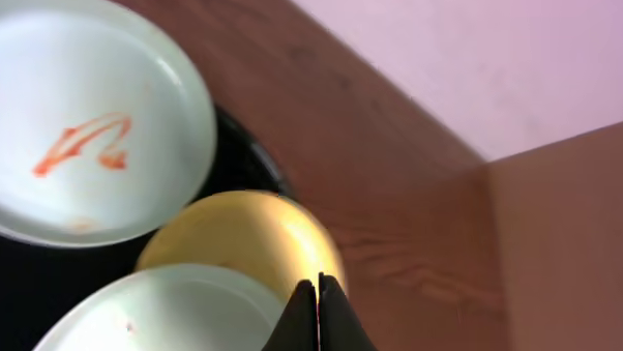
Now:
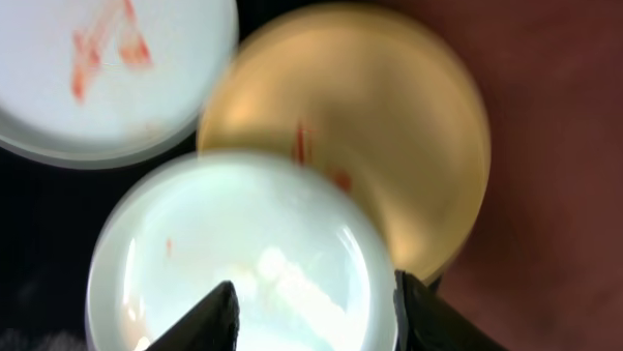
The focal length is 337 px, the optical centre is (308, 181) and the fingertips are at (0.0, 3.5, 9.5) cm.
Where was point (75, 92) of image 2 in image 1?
[37, 172]
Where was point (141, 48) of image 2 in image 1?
[119, 161]
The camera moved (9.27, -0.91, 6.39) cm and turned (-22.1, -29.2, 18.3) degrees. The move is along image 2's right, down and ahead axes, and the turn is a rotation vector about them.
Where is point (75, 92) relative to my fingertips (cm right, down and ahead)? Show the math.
In image 1: (37, 172)
Lens distortion: small
Corrected for the turn = (37, 172) rotated by (22.1, 29.2, -18.3) degrees = (234, 99)
Shift in x = 234 − 75 = 159 px
Pixels from centre = 234 − 308 = -74 px
Depth = (focal length × move right − pixels from centre × move ahead) ÷ shift = (337 × 9.27 − (-74) × 6.39) ÷ 159 = (3123.99 − (-472.86)) ÷ 159 = 3596.85 ÷ 159 = 22.6 cm
Right of the camera ≈ -15.9 cm
Down from the camera ≈ -6.1 cm
From the fingertips = (right, down, depth) − fingertips = (-15.9, -6.1, 22.6) − (0.0, 3.5, 9.5) = (-15.9, -9.6, 13.1) cm
Would closing now pinch that exact spot? no
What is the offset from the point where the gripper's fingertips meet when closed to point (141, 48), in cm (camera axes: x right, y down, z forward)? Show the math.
In image 1: (119, 161)
Lens distortion: small
Corrected for the turn = (119, 161) rotated by (22.1, 29.2, -18.3) degrees = (284, 65)
Shift in x = 284 − 141 = 143 px
Pixels from centre = 284 − 308 = -24 px
Depth = (focal length × move right − pixels from centre × move ahead) ÷ shift = (337 × 9.27 − (-24) × 6.39) ÷ 143 = (3123.99 − (-153.36)) ÷ 143 = 3277.35 ÷ 143 = 22.9 cm
Right of the camera ≈ -11.5 cm
Down from the camera ≈ -9.2 cm
From the fingertips = (right, down, depth) − fingertips = (-11.5, -9.2, 22.9) − (0.0, 3.5, 9.5) = (-11.5, -12.7, 13.4) cm
Would closing now pinch that exact spot? no
